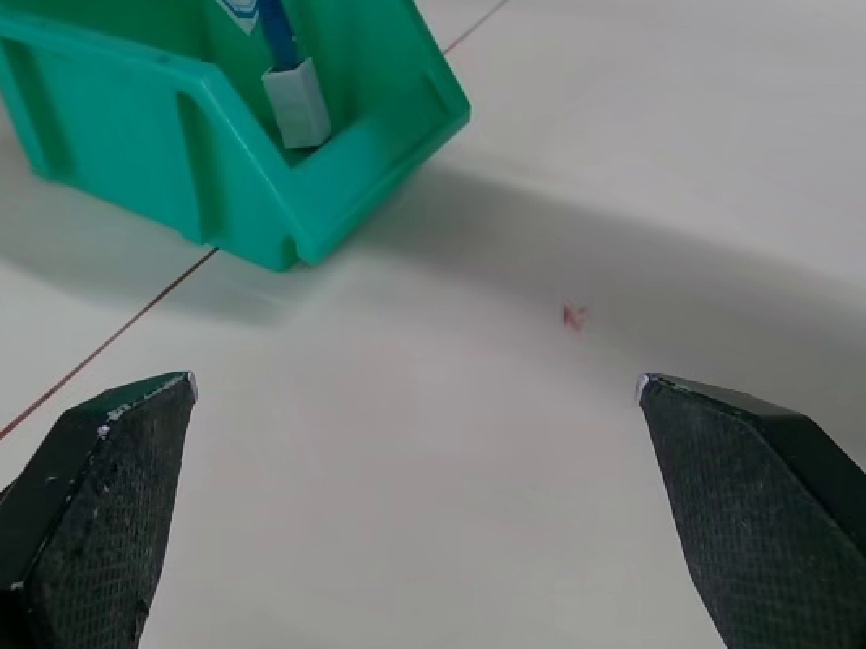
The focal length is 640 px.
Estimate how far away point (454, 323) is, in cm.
23.1
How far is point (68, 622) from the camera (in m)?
0.062
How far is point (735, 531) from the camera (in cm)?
7.7
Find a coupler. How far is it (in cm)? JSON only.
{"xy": [297, 101], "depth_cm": 28.3}
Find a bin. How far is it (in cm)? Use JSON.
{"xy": [244, 151], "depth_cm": 19.9}
